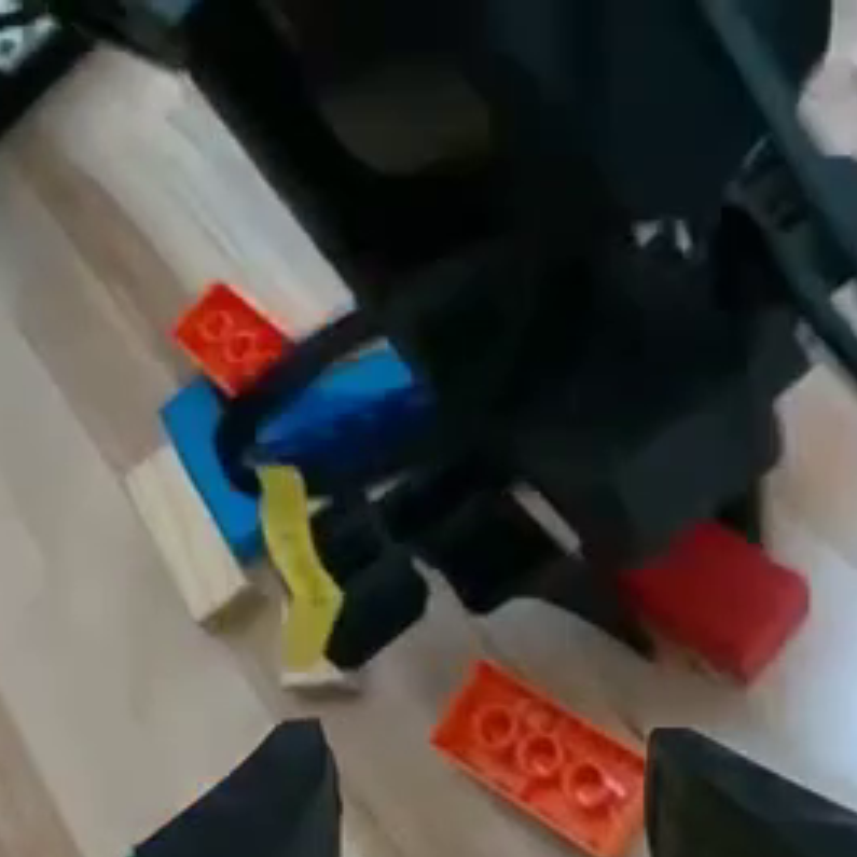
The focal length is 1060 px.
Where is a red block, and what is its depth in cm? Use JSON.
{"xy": [719, 596], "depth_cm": 30.1}
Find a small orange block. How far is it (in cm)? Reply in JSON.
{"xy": [519, 742], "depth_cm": 31.5}
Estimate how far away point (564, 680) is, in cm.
33.9
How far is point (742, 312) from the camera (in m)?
0.203
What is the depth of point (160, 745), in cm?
38.8
